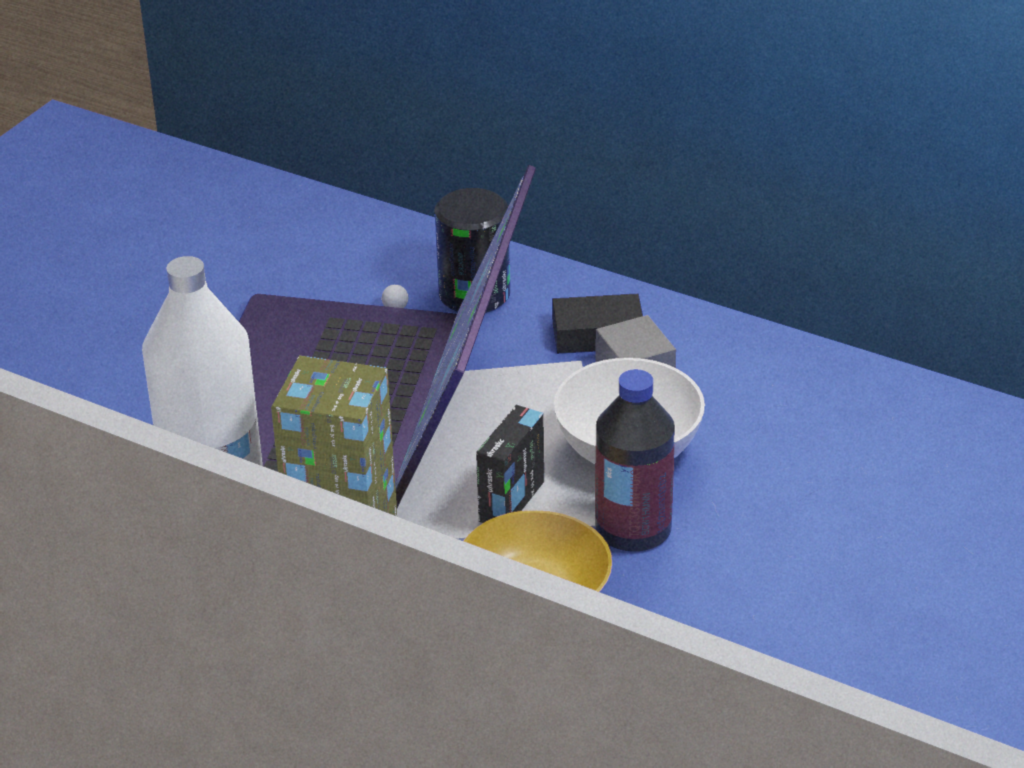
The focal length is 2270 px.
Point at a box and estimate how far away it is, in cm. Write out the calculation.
Position in the image: (510, 464)
Endpoints: (509, 412), (511, 512)
Apparent size = √((511 - 509)² + (512 - 412)²) = 100 px
True size ≈ 9.0 cm
Depth = focal length · true size / apparent size = 2270 · 9.0 / 100 = 204.3 cm
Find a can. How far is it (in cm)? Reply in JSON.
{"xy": [468, 244], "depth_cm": 225.6}
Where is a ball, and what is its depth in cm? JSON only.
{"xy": [395, 296], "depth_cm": 230.1}
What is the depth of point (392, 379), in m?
2.204
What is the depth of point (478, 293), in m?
2.057
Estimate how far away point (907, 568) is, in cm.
200.1
